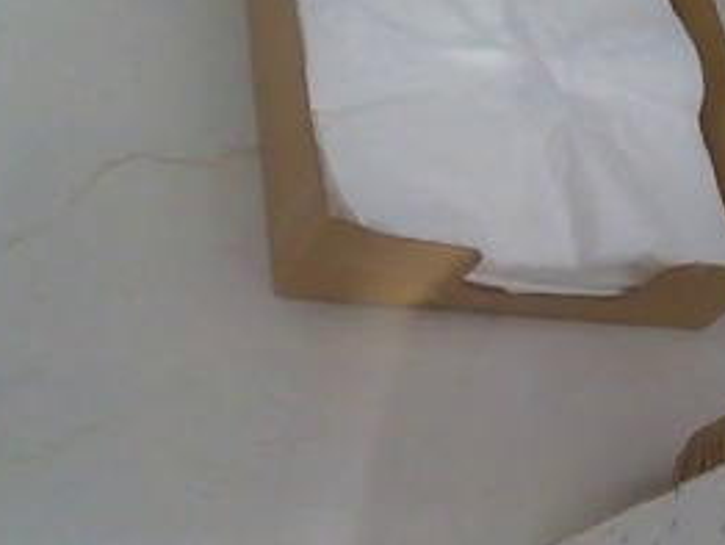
The camera is separated from the spot at <695, 305> by 46.0 centimetres.
Straight-line distance, the spot at <214, 23> to the spot at <444, 134>: 11.0 centimetres.
Looking through the camera, the spot at <214, 23> is about 46.2 centimetres away.
Between the spot at <12, 84> and the spot at <693, 507>, the one more in the foreground is the spot at <693, 507>.
In this image, the spot at <444, 134> is behind the spot at <618, 543> by roughly 18.6 centimetres.
